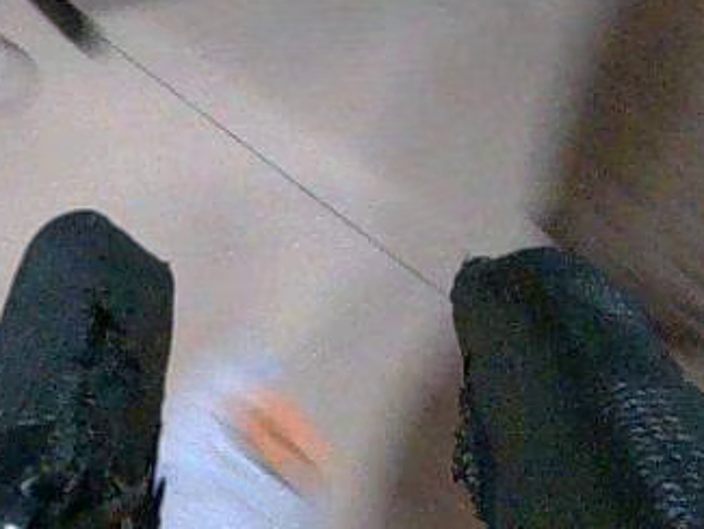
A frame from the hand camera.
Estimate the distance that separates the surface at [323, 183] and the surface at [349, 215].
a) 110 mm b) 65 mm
b

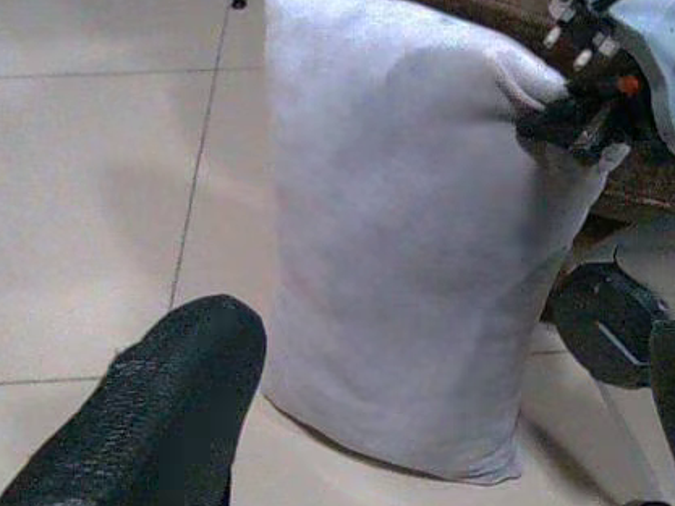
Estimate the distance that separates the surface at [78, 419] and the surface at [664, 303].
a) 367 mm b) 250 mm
a

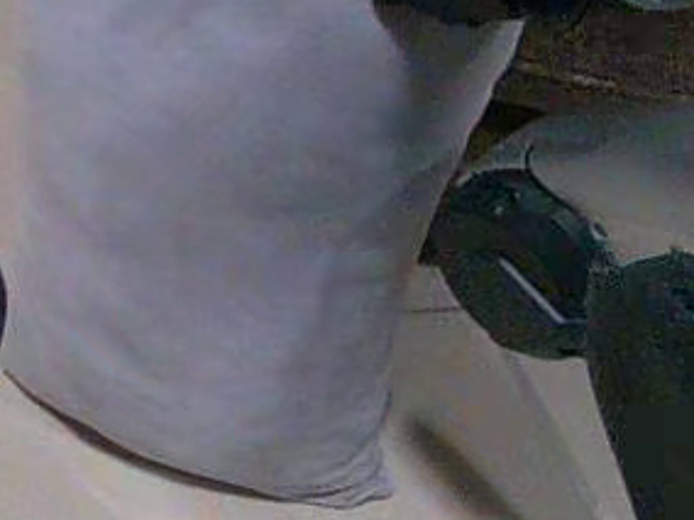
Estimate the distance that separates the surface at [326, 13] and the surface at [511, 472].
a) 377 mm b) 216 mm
a

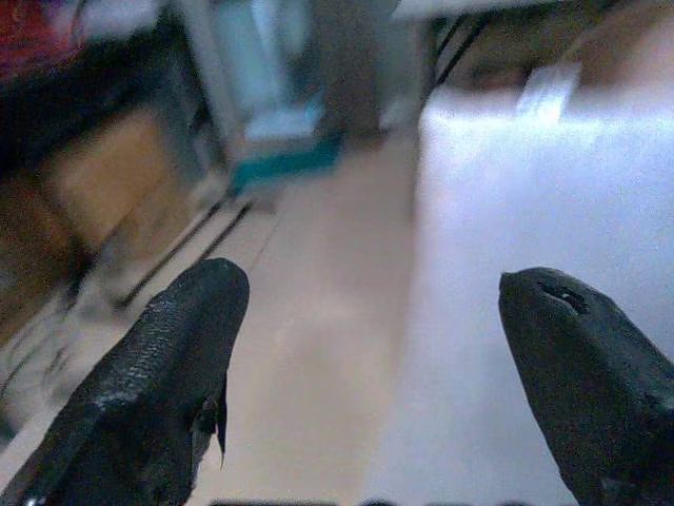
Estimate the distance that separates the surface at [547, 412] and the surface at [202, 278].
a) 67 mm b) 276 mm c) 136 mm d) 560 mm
a

